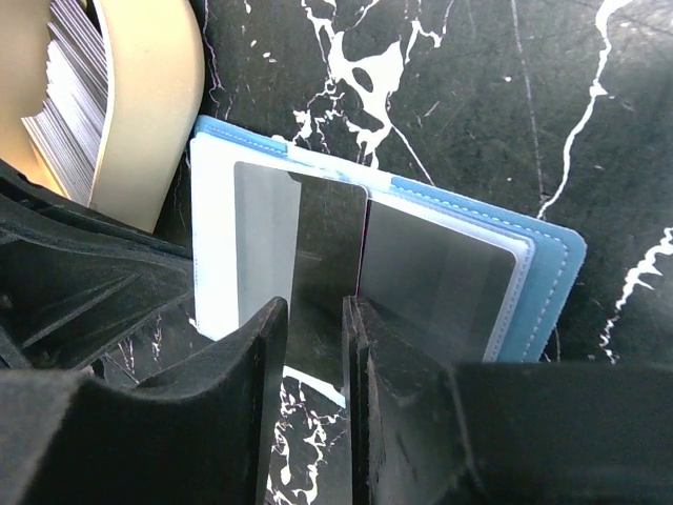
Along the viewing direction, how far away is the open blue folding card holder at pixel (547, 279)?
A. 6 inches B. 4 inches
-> B
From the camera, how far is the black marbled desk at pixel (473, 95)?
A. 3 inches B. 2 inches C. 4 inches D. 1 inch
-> C
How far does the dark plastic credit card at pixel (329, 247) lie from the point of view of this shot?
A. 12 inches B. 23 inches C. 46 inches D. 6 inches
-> D
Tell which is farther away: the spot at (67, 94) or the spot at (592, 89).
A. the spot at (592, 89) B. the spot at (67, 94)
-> B
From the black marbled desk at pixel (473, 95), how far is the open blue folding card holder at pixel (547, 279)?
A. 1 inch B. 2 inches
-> B
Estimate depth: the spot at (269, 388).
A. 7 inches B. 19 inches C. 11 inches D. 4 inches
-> D
